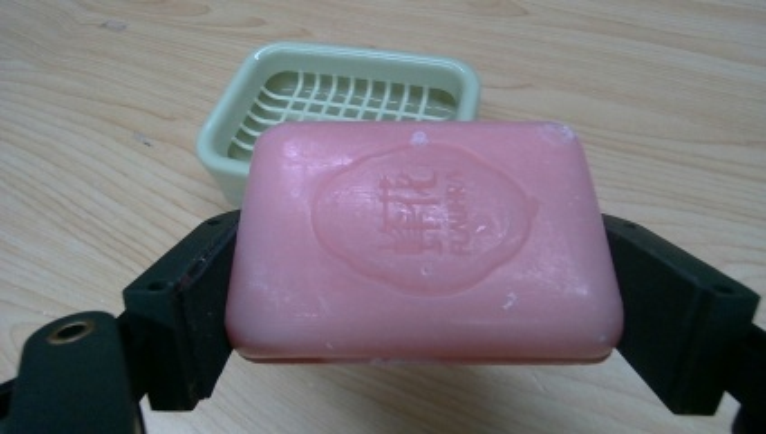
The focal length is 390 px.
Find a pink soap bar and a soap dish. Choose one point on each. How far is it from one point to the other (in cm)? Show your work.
Pink soap bar: at (421, 255), depth ≈ 7.2 cm
Soap dish: at (298, 82), depth ≈ 21.0 cm
Gap across the image ≈ 9.5 cm
Depth gap = 21.0 − 7.2 = 13.8 cm
Total distance = √(gap across the image² + depth gap²) = √(9.5² + 13.8²) = 16.8 cm
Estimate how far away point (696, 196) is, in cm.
17.7
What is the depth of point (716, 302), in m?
0.060
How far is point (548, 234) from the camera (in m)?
0.074
